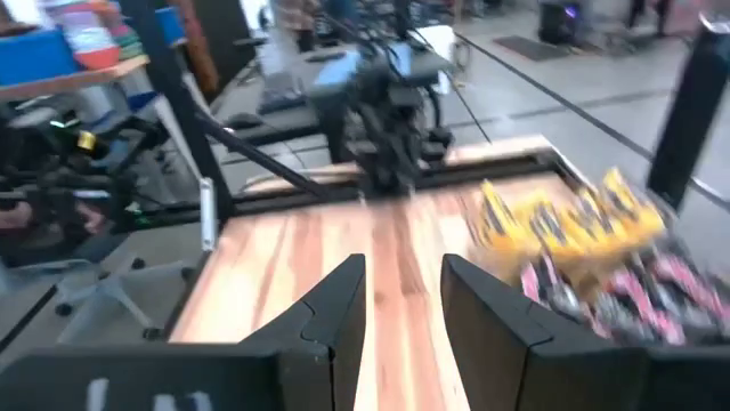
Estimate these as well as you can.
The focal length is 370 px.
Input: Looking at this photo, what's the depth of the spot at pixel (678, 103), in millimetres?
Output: The spot at pixel (678, 103) lies at roughly 1263 millimetres from the camera.
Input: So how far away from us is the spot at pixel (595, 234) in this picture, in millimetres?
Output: The z-distance from the camera to the spot at pixel (595, 234) is 517 millimetres.
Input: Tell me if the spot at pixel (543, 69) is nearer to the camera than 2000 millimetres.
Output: No.
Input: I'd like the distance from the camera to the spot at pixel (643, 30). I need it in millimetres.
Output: The camera is separated from the spot at pixel (643, 30) by 3911 millimetres.
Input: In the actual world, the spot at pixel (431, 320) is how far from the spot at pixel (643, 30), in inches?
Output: The straight-line distance between the spot at pixel (431, 320) and the spot at pixel (643, 30) is 192.1 inches.
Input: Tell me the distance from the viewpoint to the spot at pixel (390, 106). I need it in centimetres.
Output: The range from the camera to the spot at pixel (390, 106) is 60.5 centimetres.
